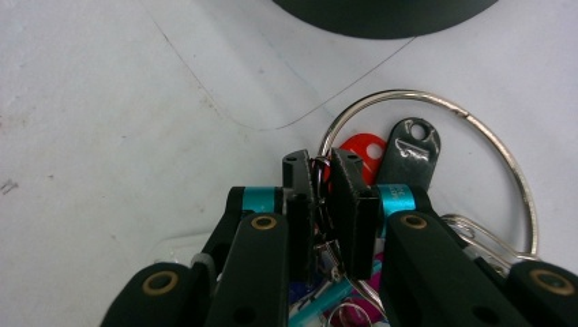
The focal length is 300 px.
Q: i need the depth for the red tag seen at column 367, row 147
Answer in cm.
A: 12.3 cm.
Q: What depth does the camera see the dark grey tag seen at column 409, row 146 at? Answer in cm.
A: 11.9 cm.
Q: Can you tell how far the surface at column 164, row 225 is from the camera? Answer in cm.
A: 12.8 cm.
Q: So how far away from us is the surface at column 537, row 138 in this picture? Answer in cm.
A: 12.1 cm.
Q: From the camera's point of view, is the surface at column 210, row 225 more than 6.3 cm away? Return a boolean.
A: True
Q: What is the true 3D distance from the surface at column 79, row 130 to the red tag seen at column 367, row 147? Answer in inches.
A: 5.2 in.
